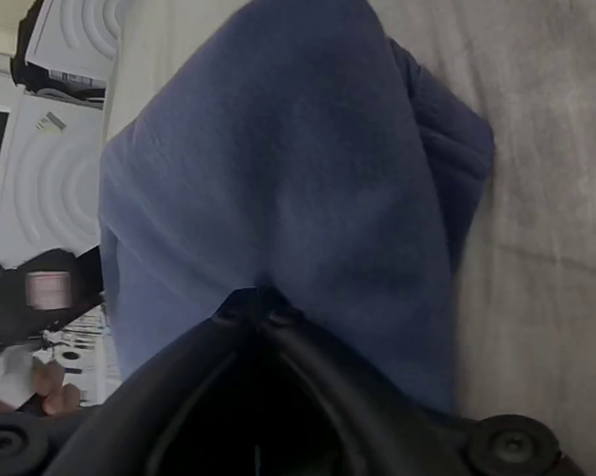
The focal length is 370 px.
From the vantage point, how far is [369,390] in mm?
74

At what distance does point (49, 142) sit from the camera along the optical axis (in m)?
0.965

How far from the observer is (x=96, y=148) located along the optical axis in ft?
3.438

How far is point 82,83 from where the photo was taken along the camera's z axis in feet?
3.383

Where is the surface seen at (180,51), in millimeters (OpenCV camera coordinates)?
(-100, -156, 273)

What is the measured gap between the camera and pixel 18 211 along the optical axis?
93.4cm

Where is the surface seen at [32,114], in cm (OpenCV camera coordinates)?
(-84.9, -34.7, 92.5)

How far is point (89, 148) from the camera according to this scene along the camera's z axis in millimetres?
1035

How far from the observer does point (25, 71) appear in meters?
0.925

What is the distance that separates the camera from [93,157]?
3.425 feet

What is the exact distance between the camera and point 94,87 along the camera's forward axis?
3.479ft

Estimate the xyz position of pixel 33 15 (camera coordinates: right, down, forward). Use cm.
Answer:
(-97.2, -75.4, 93.0)

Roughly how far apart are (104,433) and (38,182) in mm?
1198
